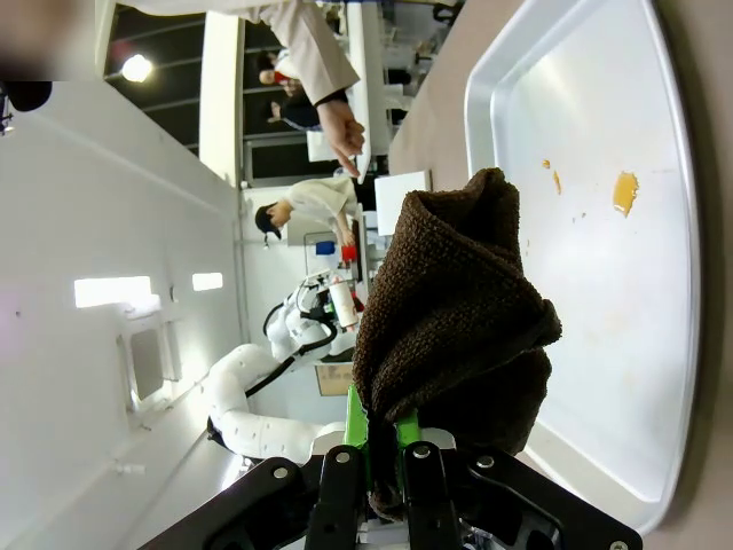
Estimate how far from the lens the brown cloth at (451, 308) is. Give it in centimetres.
It's 11.5 cm away.

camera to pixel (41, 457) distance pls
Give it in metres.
I'd estimate 1.527 m.

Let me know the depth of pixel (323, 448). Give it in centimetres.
That's 11.1 cm.

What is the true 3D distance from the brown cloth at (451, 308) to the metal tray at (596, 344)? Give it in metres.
~0.204 m

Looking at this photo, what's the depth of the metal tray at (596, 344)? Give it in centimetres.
The depth is 26.2 cm.

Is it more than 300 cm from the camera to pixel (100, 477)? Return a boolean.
false

